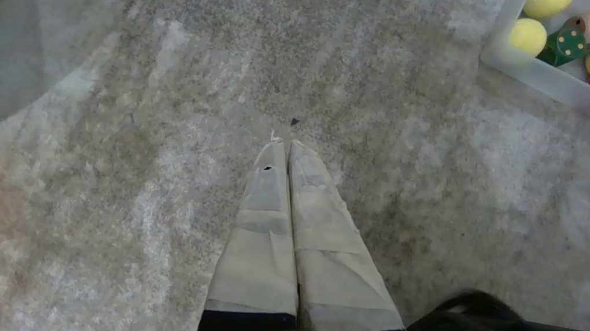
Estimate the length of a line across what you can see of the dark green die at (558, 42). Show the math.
Actual span ≈ 4.7 cm
Opposite edges: (554, 32), (566, 62)
Apparent span = √((566 - 554)² + (62 - 32)²) = 32 px
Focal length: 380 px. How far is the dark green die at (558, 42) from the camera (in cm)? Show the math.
Depth = focal length · actual span / apparent span = 380 · 4.7 / 32 = 55.8 cm
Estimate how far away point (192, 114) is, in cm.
58.1
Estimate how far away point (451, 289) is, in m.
0.582
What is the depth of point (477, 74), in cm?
60.0
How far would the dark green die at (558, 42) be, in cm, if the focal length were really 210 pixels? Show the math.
Depth = focal length · actual span / apparent span = 210 · 4.7 / 32 = 30.8 cm
